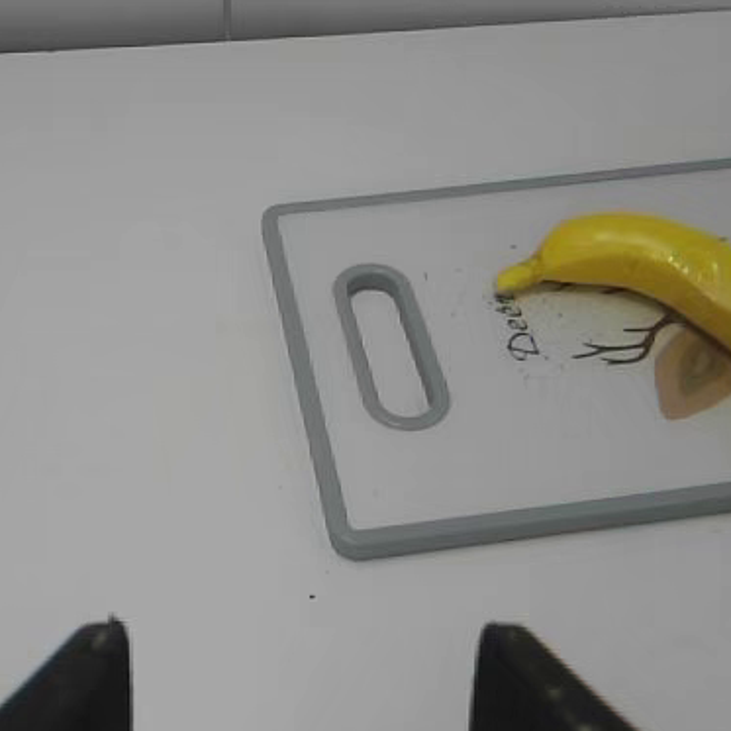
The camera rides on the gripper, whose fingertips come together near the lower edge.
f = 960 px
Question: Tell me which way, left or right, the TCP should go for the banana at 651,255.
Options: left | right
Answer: right

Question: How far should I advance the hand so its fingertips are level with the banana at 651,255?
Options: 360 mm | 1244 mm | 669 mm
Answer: 360 mm

